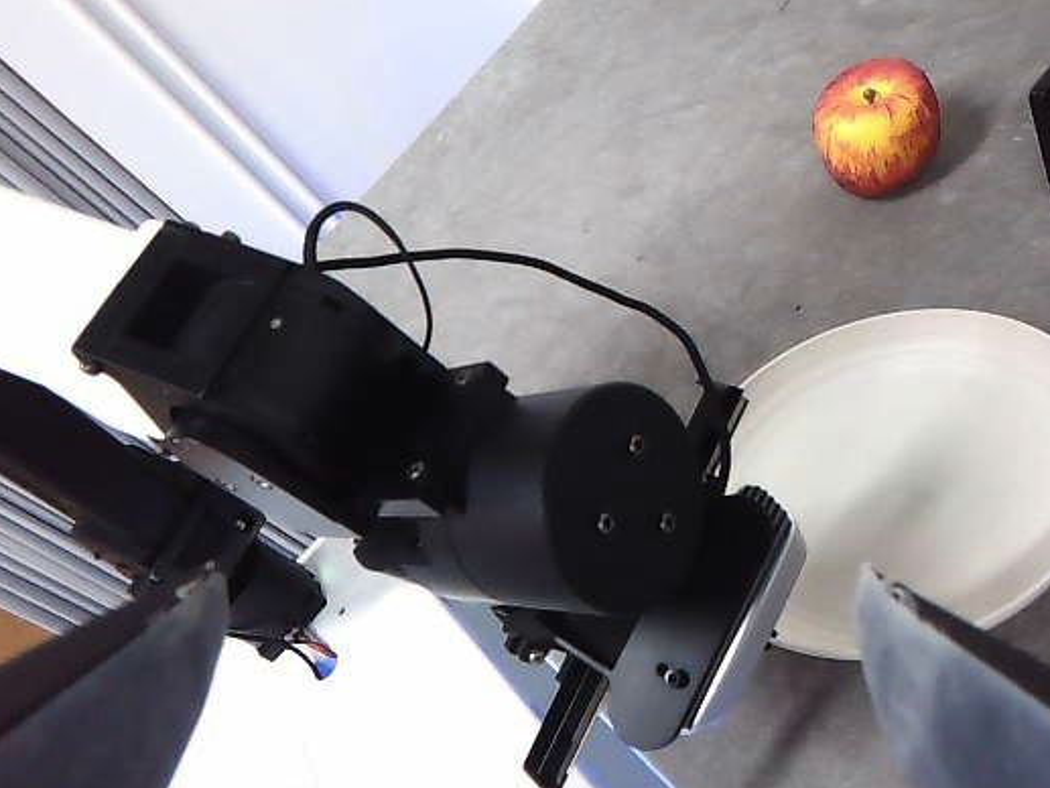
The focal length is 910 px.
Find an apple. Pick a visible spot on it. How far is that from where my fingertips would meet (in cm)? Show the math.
Where the fingertips would meet: pixel (561, 590), depth ≈ 13.4 cm
Apple: pixel (880, 124), depth ≈ 51.6 cm
Forward = object depth − fingertip depth = 51.6 − 13.4 = 38.2 cm
Right of the fingertips ≈ 17.8 cm
Down from the fingertips ≈ -18.8 cm
Total distance = √(forward² + right² + down²) = √(38.2² + 17.8² + (-18.8)²) = 46.1 cm
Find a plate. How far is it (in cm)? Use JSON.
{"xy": [953, 460], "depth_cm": 44.2}
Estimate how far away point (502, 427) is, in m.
0.245
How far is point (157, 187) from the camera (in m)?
1.414
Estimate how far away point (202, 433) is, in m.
0.234
